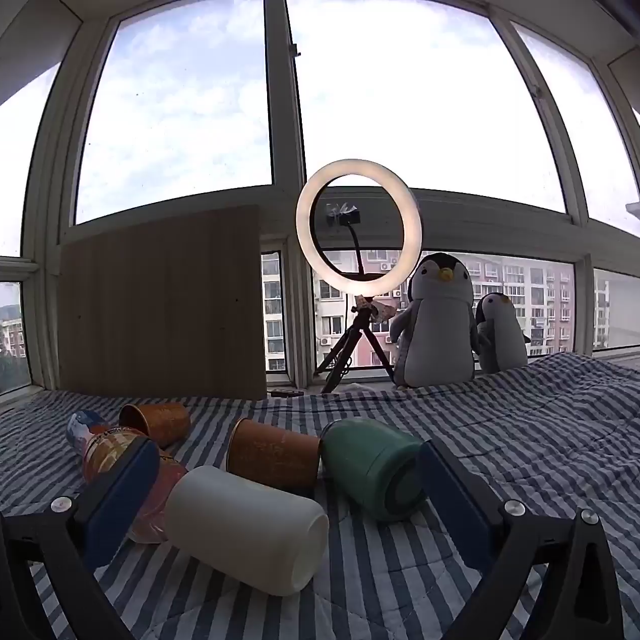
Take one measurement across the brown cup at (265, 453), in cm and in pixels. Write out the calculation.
Physical size ≈ 8.7 cm
Endpoints: (228, 444), (317, 467)
Size in the image = √((317 - 228)² + (467 - 444)²) = 92 px
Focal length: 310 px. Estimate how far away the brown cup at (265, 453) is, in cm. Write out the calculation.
Depth = focal length × physical size / size in the image = 310 × 8.7 / 92 = 29.3 cm
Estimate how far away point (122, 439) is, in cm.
23.6
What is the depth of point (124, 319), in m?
0.62
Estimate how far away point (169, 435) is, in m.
0.37
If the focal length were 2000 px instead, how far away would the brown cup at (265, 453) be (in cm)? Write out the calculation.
Depth = focal length × physical size / size in the image = 2000 × 8.7 / 92 = 189.1 cm
